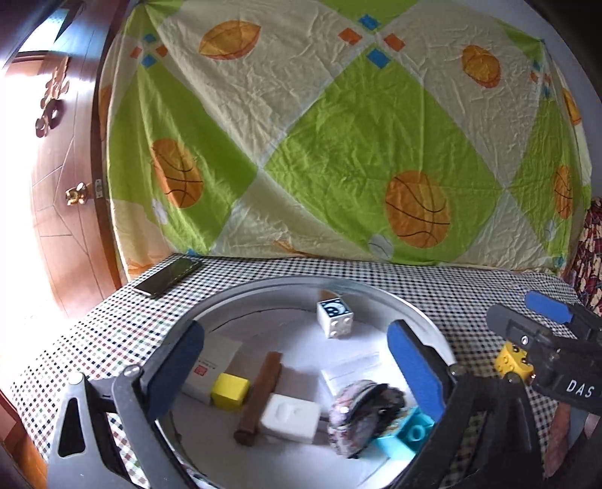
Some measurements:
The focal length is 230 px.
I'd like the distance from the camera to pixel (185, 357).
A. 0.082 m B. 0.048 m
A. 0.082 m

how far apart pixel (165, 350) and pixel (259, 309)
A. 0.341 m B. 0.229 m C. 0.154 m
B. 0.229 m

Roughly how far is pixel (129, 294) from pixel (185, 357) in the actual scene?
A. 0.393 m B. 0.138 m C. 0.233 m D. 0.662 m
A. 0.393 m

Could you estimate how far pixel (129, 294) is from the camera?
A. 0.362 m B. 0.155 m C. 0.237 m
A. 0.362 m

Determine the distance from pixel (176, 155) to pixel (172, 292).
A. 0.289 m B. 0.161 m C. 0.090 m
A. 0.289 m

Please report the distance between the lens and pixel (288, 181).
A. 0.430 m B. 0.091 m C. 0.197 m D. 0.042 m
A. 0.430 m

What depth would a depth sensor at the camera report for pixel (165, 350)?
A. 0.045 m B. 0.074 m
B. 0.074 m

